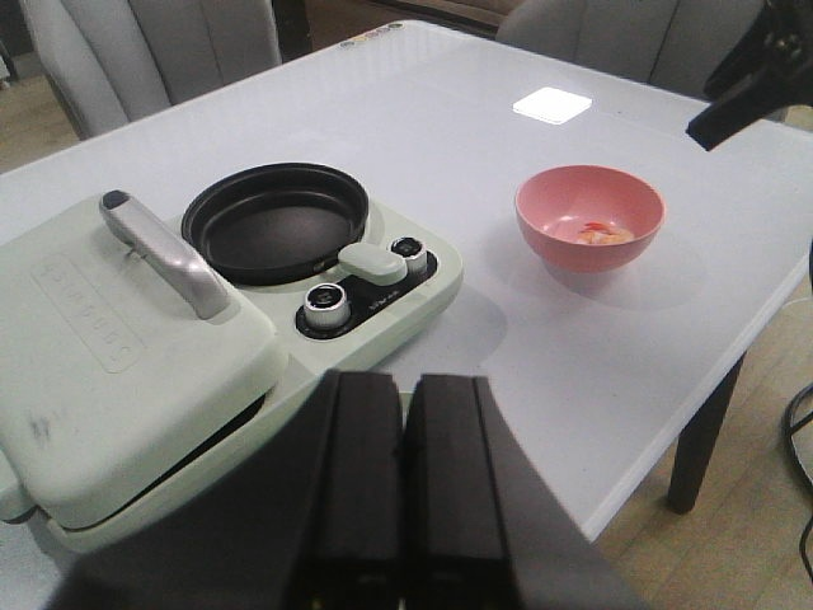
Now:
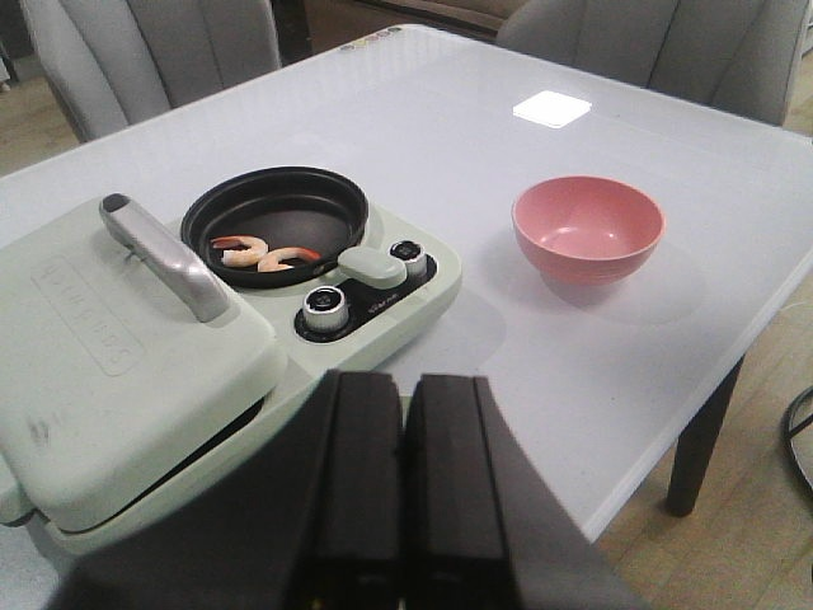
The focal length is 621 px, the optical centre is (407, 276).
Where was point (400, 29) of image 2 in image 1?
[401, 26]
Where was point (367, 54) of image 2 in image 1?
[368, 50]
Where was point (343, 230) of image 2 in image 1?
[344, 227]
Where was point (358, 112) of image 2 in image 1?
[359, 109]
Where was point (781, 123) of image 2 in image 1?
[783, 120]
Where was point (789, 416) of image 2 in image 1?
[790, 413]
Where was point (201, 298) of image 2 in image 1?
[201, 294]
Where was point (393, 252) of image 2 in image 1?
[393, 248]
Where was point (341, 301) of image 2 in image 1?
[342, 298]
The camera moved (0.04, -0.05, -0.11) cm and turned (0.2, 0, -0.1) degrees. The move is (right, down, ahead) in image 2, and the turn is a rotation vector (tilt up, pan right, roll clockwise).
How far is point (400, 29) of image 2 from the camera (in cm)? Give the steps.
In image 1: (401, 26)
Lens distortion: small
Corrected for the turn = (401, 26) rotated by (-0.2, 0, 0.1) degrees = (401, 29)
Shift in x = 401 - 400 = 1 px, too small to triangulate
Depth by eye: about 113.2 cm
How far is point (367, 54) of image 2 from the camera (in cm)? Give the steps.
In image 1: (368, 50)
Lens distortion: small
Corrected for the turn = (368, 50) rotated by (-0.2, 0, 0.1) degrees = (368, 52)
Shift in y = 52 - 54 = -2 px, too small to triangulate
Depth by eye: about 105.1 cm
